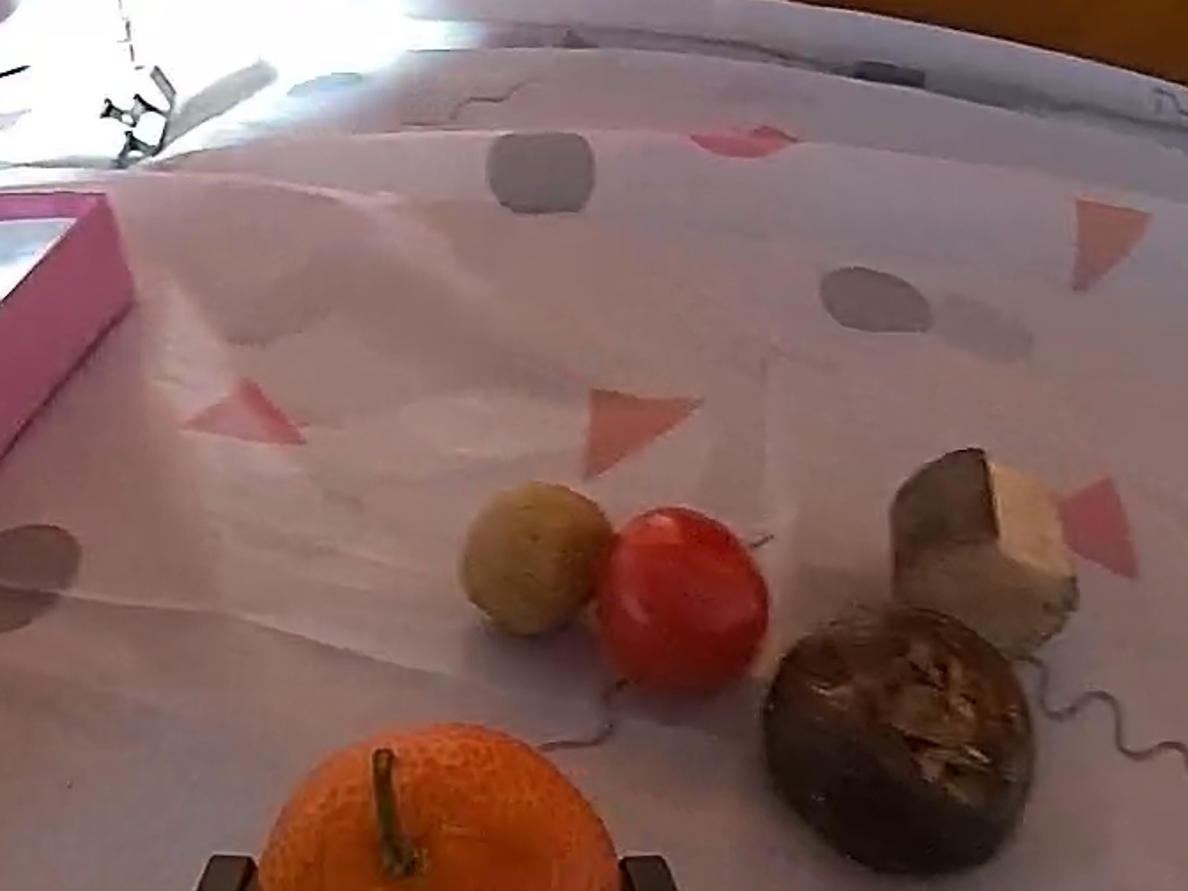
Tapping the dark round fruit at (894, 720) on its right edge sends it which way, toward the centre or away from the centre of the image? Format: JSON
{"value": "toward the centre"}
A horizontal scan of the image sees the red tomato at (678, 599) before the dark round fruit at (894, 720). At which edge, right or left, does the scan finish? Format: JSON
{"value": "right"}
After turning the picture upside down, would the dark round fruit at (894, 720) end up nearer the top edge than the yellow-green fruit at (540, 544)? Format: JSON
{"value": "yes"}
